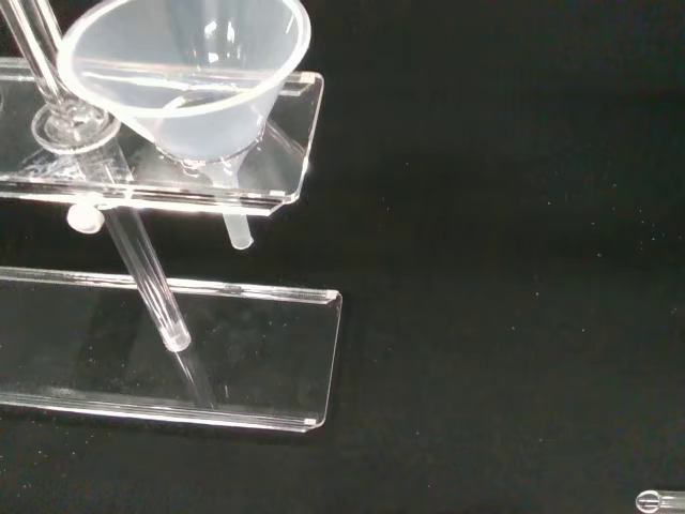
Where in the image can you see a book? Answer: Book not found
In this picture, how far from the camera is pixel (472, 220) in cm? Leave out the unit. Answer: 46.7
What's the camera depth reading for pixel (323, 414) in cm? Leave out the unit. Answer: 37.5
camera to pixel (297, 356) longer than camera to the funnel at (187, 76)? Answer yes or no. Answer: Yes
